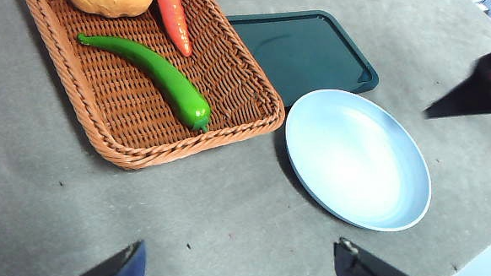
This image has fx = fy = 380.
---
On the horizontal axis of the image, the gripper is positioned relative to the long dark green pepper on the right.
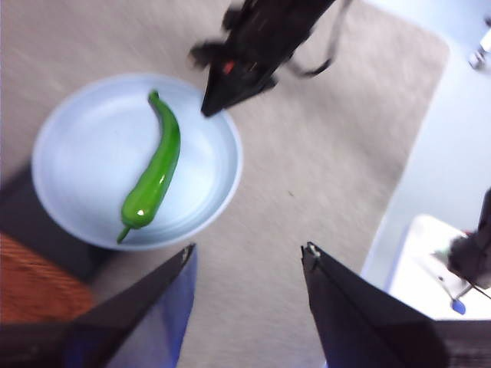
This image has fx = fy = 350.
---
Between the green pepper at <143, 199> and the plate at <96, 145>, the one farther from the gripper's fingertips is the plate.
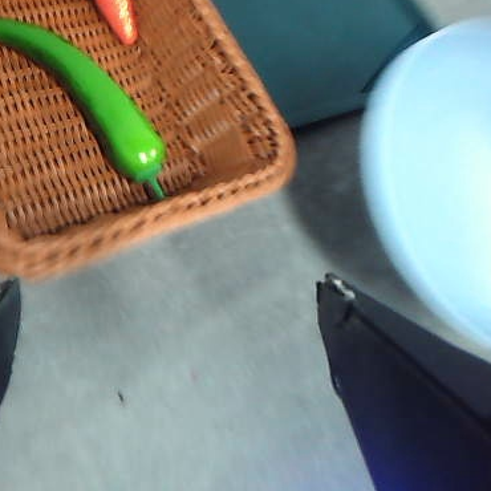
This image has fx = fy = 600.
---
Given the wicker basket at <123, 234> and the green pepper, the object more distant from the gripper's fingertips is the green pepper.
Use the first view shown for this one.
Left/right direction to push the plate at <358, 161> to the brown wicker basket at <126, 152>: left.
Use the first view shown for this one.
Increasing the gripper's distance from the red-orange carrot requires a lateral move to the right.
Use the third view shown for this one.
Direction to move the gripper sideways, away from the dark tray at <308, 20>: left.
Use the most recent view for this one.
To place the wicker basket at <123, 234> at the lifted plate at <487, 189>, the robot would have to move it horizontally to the right in the image.
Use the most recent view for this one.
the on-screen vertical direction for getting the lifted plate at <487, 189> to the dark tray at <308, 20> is up
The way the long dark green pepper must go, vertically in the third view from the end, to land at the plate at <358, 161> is down.
